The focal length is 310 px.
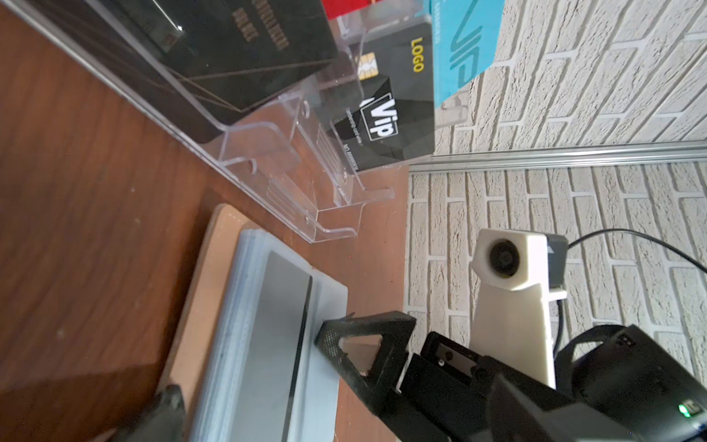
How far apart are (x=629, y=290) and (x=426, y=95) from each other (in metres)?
0.769

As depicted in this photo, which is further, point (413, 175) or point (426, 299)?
point (413, 175)

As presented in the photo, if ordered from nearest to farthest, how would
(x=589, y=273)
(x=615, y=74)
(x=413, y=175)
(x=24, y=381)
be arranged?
(x=24, y=381) → (x=615, y=74) → (x=589, y=273) → (x=413, y=175)

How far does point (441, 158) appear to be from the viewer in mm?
855

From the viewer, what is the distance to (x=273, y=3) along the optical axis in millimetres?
79

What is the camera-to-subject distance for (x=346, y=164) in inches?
7.47

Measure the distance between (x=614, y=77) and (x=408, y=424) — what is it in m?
0.697

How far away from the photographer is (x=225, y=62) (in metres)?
0.085

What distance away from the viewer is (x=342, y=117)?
0.150 metres

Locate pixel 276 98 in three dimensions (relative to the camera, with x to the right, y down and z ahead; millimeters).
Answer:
(-26, -38, 103)

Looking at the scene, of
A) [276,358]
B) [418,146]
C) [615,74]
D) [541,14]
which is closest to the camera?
[276,358]

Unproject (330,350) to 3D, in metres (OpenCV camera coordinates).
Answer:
(-0.014, 0.072, 0.185)

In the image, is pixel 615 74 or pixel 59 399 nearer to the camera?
pixel 59 399

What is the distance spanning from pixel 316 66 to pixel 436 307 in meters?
0.721

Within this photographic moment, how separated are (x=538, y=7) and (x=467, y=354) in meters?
0.526

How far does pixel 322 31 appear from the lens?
0.091 meters

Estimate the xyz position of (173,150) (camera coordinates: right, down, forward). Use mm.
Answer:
(-58, -21, 96)

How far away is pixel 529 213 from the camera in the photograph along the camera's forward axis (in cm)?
77.4

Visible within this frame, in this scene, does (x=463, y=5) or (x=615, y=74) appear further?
(x=615, y=74)

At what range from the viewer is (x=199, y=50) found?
0.259 feet

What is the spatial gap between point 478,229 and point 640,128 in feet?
1.252

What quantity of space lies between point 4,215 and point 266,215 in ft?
0.321

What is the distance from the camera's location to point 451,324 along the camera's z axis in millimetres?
726
